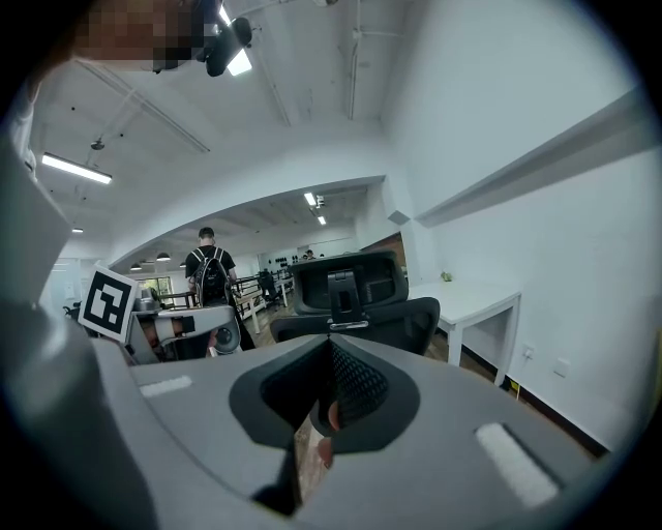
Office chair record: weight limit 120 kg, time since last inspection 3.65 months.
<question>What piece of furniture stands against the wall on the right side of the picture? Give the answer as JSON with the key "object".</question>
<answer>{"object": "white table"}</answer>
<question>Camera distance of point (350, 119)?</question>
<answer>183cm</answer>
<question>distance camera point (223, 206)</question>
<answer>201cm</answer>
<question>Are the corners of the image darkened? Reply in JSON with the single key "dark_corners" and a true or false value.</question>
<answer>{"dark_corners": true}</answer>
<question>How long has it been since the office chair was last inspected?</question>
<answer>The office chair was last inspected 3.65 months ago.</answer>
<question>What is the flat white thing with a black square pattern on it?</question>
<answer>It is a square visual marker, like those used for tracking.</answer>
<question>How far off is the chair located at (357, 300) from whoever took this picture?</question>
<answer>33cm</answer>
